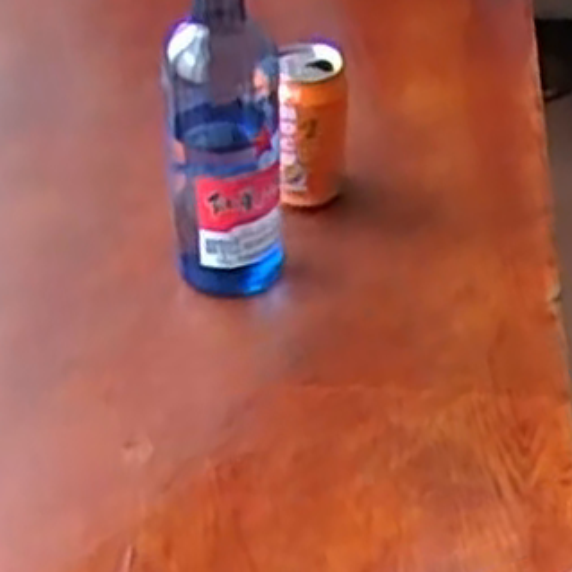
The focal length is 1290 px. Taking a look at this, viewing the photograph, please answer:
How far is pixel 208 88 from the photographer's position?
0.858 m

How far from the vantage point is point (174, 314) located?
2.950 ft

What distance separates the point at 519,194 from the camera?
3.356 feet

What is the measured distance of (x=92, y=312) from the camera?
2.989 feet

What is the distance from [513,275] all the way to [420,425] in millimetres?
162

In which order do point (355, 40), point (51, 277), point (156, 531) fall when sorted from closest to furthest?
point (156, 531) → point (51, 277) → point (355, 40)

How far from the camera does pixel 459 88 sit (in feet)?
3.693

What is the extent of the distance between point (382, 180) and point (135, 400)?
307 millimetres

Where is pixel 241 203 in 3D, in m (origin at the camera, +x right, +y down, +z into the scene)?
(-0.031, -0.056, 0.879)

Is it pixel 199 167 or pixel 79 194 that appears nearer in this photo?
pixel 199 167

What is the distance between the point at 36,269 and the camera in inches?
37.52

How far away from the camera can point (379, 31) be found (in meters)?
1.183

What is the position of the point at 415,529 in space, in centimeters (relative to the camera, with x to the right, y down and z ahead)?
(7.4, 14.0, 74.5)

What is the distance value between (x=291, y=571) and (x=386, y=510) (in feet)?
0.219

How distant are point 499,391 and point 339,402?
0.106 metres

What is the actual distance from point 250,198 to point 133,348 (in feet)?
0.424

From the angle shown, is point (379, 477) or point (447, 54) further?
point (447, 54)

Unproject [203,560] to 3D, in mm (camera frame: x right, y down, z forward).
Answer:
(-48, 158, 745)

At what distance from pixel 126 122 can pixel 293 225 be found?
262 mm

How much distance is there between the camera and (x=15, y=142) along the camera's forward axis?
3.589 ft

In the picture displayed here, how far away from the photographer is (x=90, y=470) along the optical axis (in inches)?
31.71

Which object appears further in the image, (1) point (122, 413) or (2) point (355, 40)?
(2) point (355, 40)

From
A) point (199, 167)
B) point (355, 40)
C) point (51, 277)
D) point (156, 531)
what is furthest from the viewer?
point (355, 40)
